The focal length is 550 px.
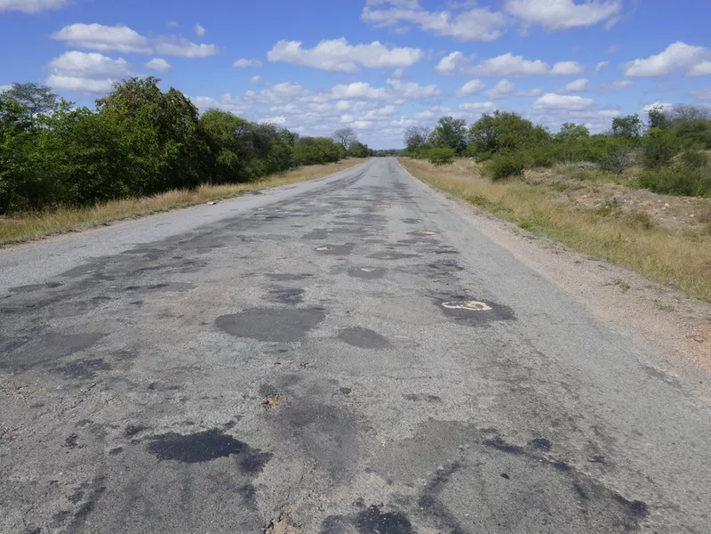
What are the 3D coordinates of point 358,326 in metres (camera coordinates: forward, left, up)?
(5.49, -0.03, -0.59)

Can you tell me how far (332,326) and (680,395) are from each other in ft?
9.89

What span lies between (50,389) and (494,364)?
341 cm

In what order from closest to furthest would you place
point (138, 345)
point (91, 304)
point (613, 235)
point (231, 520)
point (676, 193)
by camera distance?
point (231, 520)
point (138, 345)
point (91, 304)
point (613, 235)
point (676, 193)

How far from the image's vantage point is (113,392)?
3.81 metres

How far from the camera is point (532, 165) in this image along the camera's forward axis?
126ft

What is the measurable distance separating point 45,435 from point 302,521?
5.61 ft

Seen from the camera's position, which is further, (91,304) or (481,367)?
(91,304)

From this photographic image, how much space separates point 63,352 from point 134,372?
82cm

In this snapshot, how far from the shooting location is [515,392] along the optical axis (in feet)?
13.4

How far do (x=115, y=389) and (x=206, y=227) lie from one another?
29.8 feet

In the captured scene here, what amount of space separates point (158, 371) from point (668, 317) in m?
5.66

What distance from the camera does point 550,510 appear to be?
2.73 meters

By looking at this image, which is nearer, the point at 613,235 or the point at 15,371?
the point at 15,371

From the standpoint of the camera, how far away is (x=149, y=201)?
60.2 ft

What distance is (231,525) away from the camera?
8.35 feet

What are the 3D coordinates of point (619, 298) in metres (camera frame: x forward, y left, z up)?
(7.28, -3.50, -0.42)

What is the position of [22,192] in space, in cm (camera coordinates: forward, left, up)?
(1560, 947, 211)

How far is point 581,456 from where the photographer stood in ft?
10.6

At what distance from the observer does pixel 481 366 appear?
4.58 meters

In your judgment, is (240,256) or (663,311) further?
(240,256)

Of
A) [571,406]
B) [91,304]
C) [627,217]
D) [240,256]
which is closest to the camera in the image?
[571,406]

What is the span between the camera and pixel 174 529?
2.50 m
